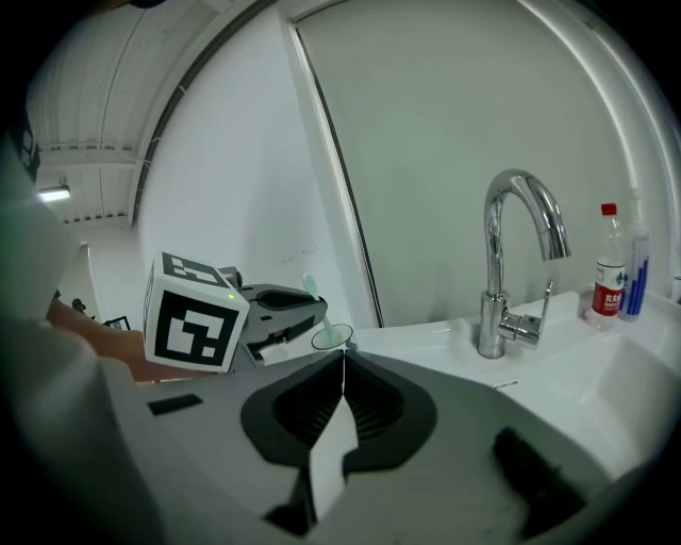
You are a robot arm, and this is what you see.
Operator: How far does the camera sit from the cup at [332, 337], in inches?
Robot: That's 10.6 in.
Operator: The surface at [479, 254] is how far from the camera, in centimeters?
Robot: Roughly 36.6 cm.
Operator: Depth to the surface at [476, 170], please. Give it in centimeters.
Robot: Depth: 32.3 cm.
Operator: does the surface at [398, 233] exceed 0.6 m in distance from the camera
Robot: no
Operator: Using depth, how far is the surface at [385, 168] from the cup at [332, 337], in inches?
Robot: Somewhere around 17.9 in.
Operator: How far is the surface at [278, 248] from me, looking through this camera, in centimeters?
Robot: It's roughly 38.6 cm from the lens.
